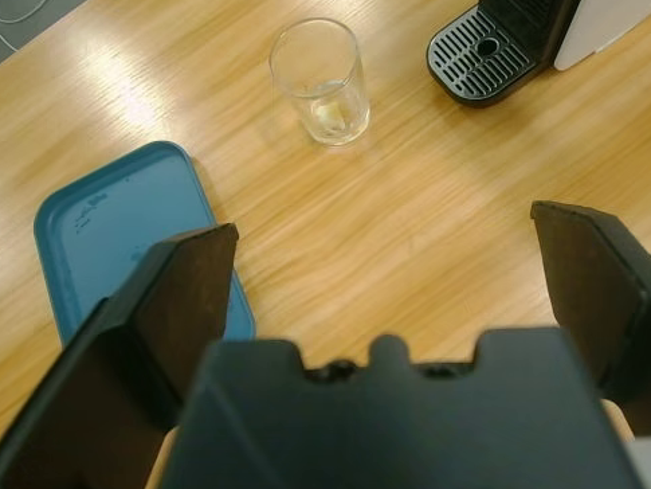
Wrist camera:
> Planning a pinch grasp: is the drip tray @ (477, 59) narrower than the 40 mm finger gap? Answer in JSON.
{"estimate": false}
